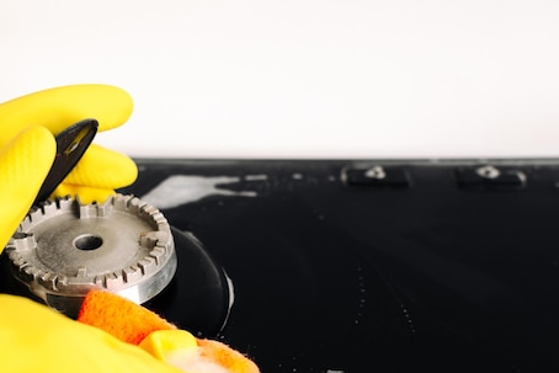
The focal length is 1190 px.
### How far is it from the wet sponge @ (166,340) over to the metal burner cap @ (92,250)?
8.5 cm

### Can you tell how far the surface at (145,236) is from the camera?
59.3 cm

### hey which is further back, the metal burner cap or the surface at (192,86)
The surface at (192,86)

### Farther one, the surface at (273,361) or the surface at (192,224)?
The surface at (192,224)

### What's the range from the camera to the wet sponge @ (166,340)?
52.1 cm

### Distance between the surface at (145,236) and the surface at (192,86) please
20.3 cm

